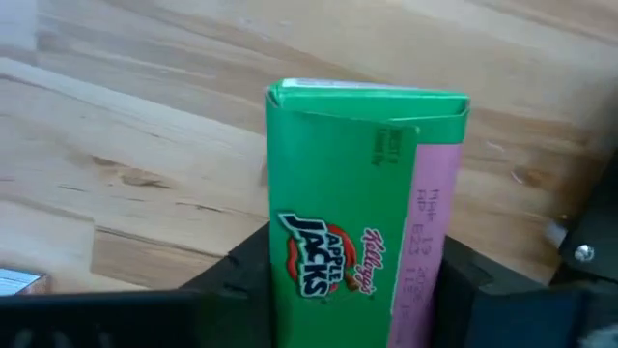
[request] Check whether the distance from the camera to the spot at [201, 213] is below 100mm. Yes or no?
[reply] no
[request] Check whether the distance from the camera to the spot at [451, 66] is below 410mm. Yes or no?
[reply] yes
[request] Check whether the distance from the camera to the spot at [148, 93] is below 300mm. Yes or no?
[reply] yes
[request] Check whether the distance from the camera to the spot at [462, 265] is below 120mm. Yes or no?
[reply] yes
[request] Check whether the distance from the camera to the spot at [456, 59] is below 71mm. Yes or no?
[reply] no
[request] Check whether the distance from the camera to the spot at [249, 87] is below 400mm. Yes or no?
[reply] yes
